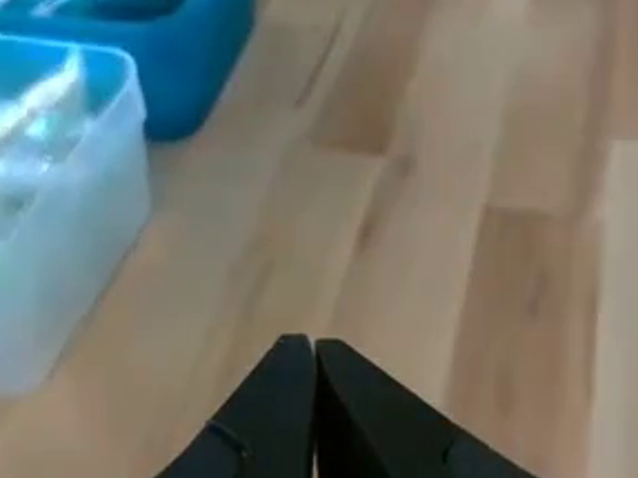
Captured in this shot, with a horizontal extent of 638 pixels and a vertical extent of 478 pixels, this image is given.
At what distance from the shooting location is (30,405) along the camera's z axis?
0.786ft

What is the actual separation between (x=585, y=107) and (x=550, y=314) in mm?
115

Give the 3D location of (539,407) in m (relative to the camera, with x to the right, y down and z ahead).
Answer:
(0.068, 0.053, 0.232)

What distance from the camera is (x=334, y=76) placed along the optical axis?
0.35 metres

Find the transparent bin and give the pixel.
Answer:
(52, 232)

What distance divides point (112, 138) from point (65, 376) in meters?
0.09

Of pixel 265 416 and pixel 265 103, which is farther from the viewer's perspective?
pixel 265 103

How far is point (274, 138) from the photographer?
1.072 ft

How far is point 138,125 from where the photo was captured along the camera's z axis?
0.27 meters

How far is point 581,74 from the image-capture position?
34.2cm

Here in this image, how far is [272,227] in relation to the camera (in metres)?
0.29

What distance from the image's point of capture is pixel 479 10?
15.12 inches

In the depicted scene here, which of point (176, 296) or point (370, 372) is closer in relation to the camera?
point (370, 372)

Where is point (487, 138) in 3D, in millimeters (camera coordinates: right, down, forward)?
(71, -42, 317)

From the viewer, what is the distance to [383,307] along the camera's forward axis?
0.26 meters

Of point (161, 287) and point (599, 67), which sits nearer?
point (161, 287)

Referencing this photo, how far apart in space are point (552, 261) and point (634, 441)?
0.235 feet

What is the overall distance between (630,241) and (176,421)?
175 millimetres
